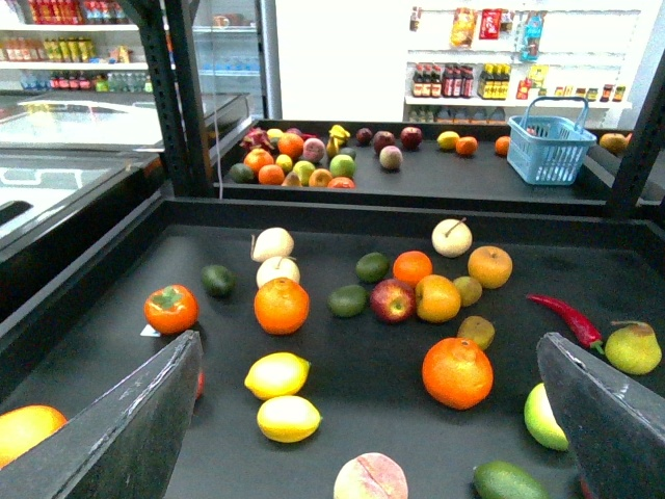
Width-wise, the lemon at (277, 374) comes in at 6.1 centimetres.
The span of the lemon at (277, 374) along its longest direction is 9.7 centimetres.
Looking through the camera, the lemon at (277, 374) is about 59.2 centimetres away.
